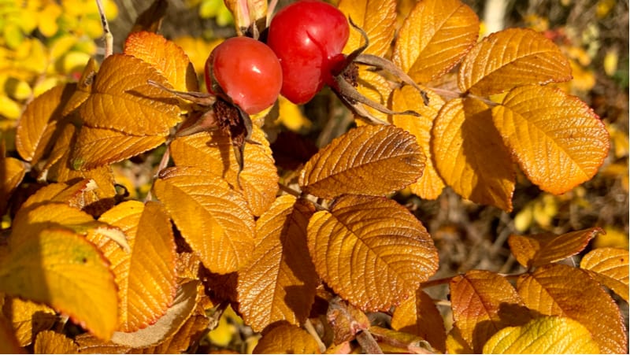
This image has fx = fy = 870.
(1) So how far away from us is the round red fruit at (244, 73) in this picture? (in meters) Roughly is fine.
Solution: 0.24 m
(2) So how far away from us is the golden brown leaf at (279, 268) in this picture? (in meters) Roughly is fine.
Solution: 0.25 m
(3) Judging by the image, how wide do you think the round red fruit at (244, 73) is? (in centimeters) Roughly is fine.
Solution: 2 cm
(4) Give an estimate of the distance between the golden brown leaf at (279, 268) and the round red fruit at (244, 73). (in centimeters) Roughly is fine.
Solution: 6 cm
